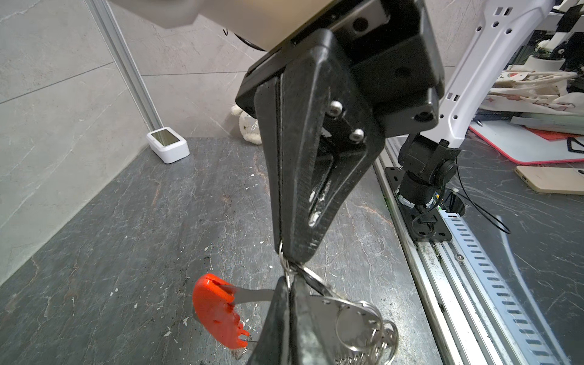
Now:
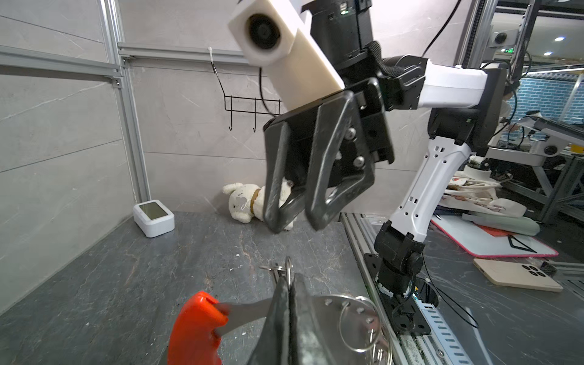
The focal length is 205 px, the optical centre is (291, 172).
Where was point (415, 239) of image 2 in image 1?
[450, 146]
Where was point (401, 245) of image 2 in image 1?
[432, 154]
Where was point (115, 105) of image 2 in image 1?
[92, 18]
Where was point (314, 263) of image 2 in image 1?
hidden
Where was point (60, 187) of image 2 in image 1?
[66, 119]
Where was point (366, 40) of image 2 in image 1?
moved
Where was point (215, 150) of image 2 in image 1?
[215, 64]
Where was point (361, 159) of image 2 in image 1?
moved
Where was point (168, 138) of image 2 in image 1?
[161, 55]
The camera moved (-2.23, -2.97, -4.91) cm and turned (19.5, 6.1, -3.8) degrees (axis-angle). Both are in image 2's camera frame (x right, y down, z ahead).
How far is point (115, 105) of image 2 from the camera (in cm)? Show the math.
Same point in image 1: (92, 18)
Lens distortion: small, but non-square pixels can throw off triangulation
Depth: about 62.0 cm
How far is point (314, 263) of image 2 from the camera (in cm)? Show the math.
Same point in image 1: hidden, so can't triangulate
Depth: about 53.6 cm
